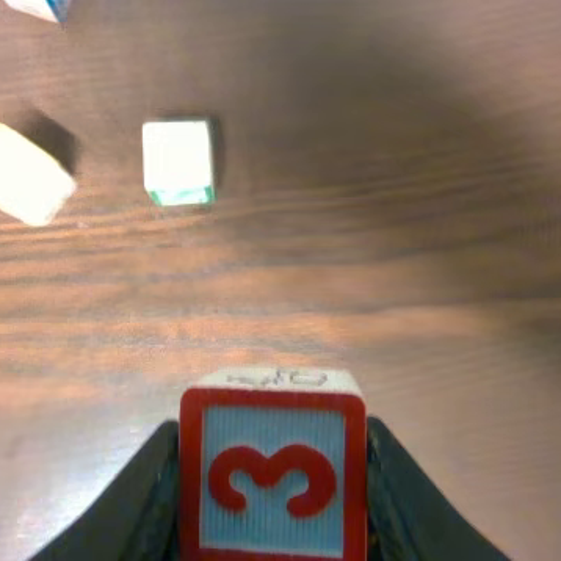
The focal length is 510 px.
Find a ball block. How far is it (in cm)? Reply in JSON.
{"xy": [179, 184], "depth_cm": 23.2}
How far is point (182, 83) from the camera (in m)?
0.272
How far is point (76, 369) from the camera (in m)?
0.251
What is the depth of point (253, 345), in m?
0.256
